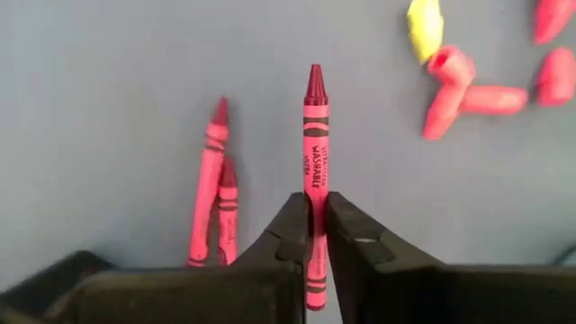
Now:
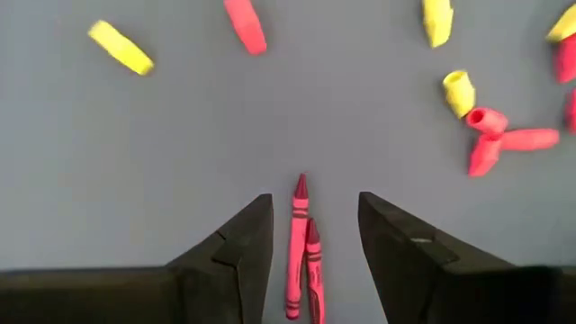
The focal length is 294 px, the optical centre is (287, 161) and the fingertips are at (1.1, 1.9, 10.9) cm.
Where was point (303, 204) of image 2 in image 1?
[220, 135]
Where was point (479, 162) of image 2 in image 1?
[435, 120]
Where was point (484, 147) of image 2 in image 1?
[444, 102]
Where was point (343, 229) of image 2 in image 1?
[268, 177]
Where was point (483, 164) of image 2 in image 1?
[440, 123]
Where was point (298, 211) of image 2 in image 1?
[213, 141]
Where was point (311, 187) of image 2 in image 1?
[234, 116]
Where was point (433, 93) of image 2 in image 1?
[395, 25]
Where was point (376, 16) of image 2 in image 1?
out of view
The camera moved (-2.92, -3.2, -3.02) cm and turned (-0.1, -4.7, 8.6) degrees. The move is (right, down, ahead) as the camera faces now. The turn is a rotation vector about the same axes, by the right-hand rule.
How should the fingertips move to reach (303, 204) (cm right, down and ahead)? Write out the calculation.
Match in image 1: (220, 135)
Lens distortion: small
Corrected for the turn = (220, 135) rotated by (0.1, 4.7, -8.6) degrees = (242, 143)
Shift in x = 242 - 303 = -61 px
Pixels from centre = 242 - 287 = -45 px
Depth = (focal length * move right - pixels from centre * move ahead) / shift = (294 * (-2.92) - (-45) * (-3.02)) / (-61) = (-858.48 - 135.9) / (-61) = -994.38 / (-61) = 16.3 cm
Right of the camera = (x - centre x) * depth / focal length = (303 - 287) * 16.3 / 294 = 0.9 cm
Down from the camera = (y - centre y) * depth / focal length = (204 - 161) * 16.3 / 294 = 2.4 cm
From the fingertips = (right, down, depth) - fingertips = (0.9, 2.4, 16.3) - (1.1, 1.9, 10.9) = (-0.2, 0.5, 5.4) cm
Between the fingers? no
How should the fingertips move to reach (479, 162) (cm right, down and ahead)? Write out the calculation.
Match in image 1: (435, 120)
Lens distortion: small
Corrected for the turn = (435, 120) rotated by (0.1, 4.7, -8.6) degrees = (458, 93)
Shift in y = 93 - 162 = -69 px
Pixels from centre = 93 - 161 = -68 px
Depth = (focal length * move down - pixels from centre * move ahead) / shift = (294 * (-3.2) - (-68) * (-3.02)) / (-69) = (-940.8 - 205.36) / (-69) = -1146.16 / (-69) = 16.6 cm
Right of the camera = (x - centre x) * depth / focal length = (479 - 287) * 16.6 / 294 = 10.8 cm
Down from the camera = (y - centre y) * depth / focal length = (162 - 161) * 16.6 / 294 = 0.1 cm
From the fingertips = (right, down, depth) - fingertips = (10.8, 0.1, 16.6) - (1.1, 1.9, 10.9) = (9.7, -1.8, 5.7) cm
Between the fingers? no
